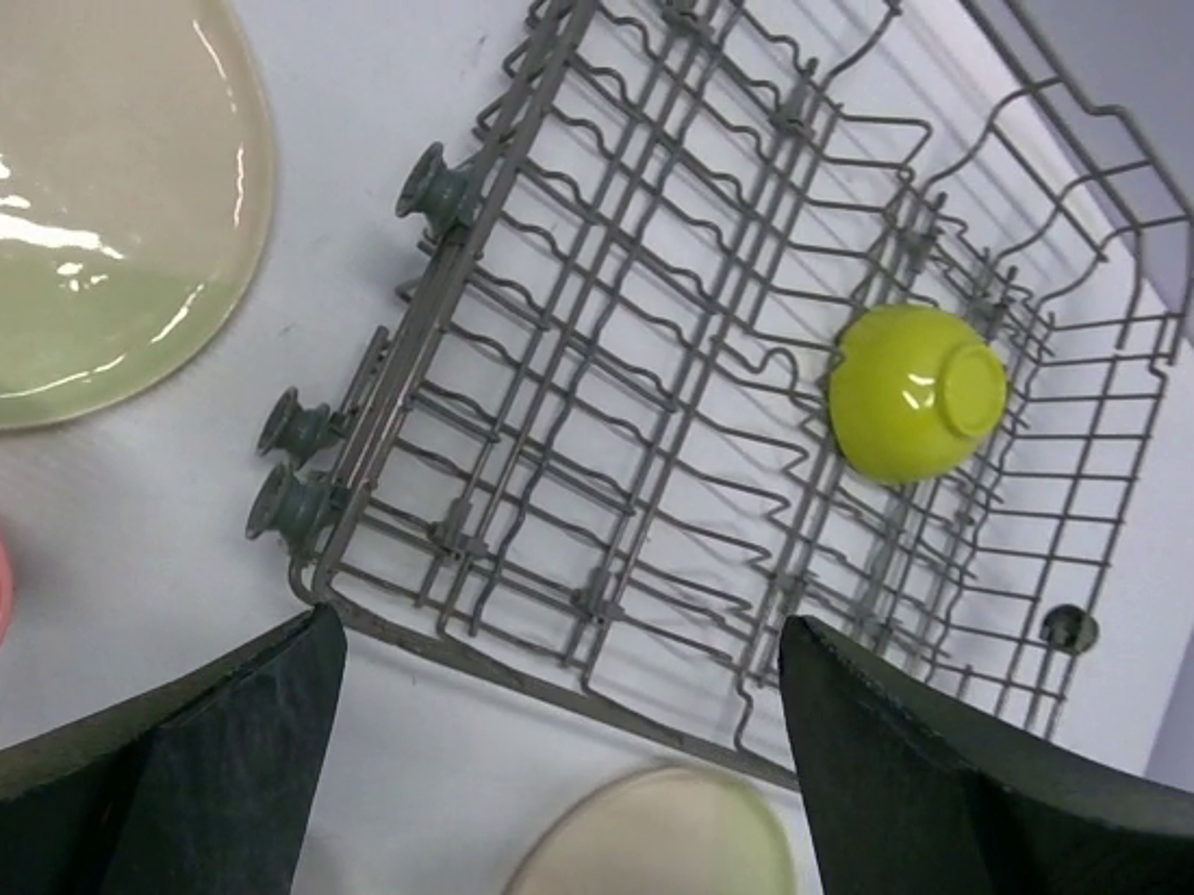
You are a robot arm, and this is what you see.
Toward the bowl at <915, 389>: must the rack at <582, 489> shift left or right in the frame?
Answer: right
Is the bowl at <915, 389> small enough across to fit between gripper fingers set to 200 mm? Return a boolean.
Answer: true
